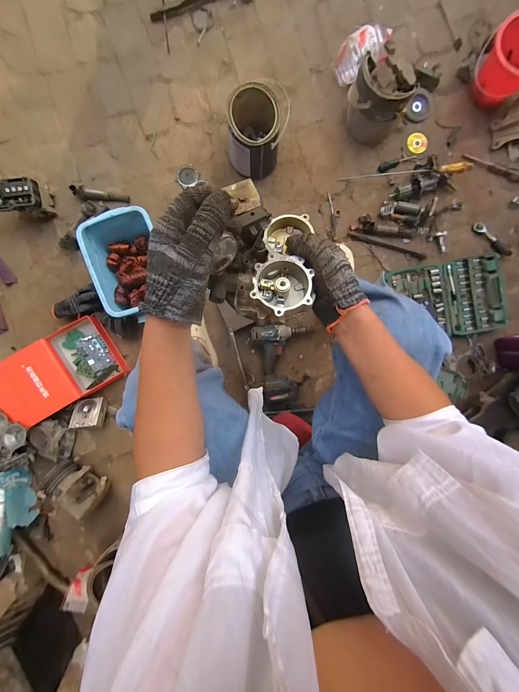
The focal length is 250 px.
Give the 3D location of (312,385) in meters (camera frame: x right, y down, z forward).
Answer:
(0.179, 0.133, 0.825)

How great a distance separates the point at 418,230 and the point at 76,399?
3.946ft

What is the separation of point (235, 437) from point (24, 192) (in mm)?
922

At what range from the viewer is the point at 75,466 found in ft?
2.625

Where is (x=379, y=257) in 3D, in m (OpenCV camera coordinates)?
(0.390, -0.288, 0.798)

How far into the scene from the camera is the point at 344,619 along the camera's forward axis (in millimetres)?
200

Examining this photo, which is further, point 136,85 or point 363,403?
point 136,85

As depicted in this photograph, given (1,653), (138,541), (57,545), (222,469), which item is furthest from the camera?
(57,545)

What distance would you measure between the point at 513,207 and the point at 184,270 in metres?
1.108

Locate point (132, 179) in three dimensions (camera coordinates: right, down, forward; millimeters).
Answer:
(-408, -532, 787)

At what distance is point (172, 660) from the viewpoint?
172 millimetres

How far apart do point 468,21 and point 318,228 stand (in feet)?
2.425

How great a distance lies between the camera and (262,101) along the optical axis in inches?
26.43

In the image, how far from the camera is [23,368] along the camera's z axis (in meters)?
0.726

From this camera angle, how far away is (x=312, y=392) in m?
0.832

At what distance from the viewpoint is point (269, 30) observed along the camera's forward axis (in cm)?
76.1

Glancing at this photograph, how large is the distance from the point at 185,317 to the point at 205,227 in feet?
0.284

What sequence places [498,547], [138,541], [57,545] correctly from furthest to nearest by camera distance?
[57,545], [138,541], [498,547]

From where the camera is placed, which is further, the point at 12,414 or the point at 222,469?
the point at 12,414

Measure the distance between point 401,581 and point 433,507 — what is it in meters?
0.070

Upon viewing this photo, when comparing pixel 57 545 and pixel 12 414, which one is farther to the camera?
pixel 57 545

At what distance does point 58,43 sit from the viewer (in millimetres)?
744

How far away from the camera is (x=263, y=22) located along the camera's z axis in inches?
29.88
